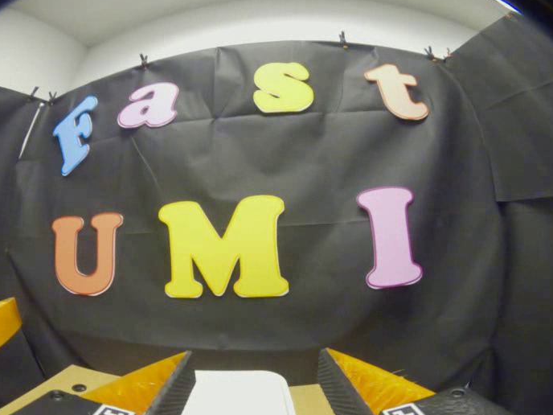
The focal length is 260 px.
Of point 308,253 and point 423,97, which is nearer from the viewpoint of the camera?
point 308,253

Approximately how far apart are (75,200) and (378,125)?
1.020m

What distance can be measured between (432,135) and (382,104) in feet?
0.643

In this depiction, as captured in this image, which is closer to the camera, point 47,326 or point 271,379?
point 271,379

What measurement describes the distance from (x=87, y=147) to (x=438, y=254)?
3.991 feet

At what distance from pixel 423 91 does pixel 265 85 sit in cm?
55.7

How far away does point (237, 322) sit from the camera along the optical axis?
2.004 feet

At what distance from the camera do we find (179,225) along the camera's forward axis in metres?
0.666

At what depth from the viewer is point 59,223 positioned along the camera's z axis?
0.660 m

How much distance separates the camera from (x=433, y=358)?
56.7 centimetres

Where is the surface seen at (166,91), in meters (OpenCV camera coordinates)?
(-0.376, -0.494, 0.783)

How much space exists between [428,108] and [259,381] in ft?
3.176

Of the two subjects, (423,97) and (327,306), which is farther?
(423,97)

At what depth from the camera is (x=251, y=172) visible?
27.99 inches

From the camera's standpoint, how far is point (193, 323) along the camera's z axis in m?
0.609

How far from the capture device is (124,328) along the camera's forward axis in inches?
23.12

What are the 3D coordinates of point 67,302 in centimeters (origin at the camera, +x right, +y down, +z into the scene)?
(-69.3, 32.7, 58.9)

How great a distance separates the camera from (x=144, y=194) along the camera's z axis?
694 mm

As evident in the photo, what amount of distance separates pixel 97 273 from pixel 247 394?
0.616 metres

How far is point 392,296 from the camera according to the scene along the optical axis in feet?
2.008

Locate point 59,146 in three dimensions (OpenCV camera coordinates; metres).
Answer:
(-0.843, -0.324, 0.727)
